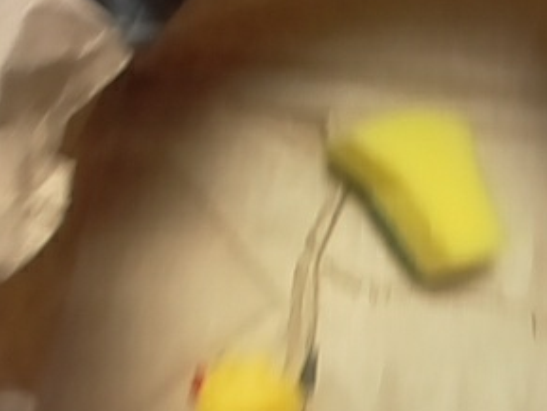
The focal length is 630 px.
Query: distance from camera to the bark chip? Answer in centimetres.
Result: Not visible
